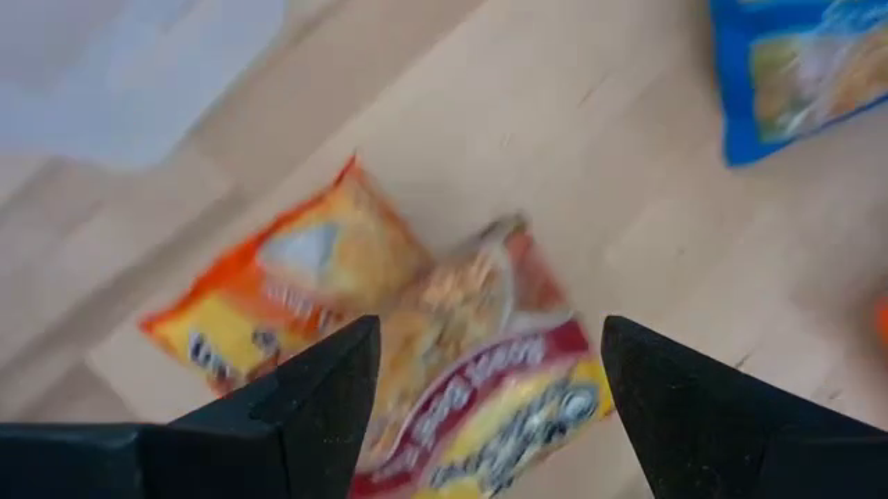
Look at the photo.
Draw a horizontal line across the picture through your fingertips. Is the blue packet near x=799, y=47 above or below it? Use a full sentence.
In the picture, the blue packet near x=799, y=47 is above the fingertips.

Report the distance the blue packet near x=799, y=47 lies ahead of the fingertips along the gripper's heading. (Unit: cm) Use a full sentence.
Along where the gripper points, the separation between its tips and the blue packet near x=799, y=47 is 14.7 cm.

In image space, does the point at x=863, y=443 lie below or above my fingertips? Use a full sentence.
In the frame, the point at x=863, y=443 is below the fingertips.

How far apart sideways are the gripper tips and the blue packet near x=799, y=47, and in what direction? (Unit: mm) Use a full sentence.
To be in line with the blue packet near x=799, y=47, the fingertips should slide 164 mm to the right.

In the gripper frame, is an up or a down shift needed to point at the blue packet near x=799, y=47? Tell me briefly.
It's up in the gripper's frame.

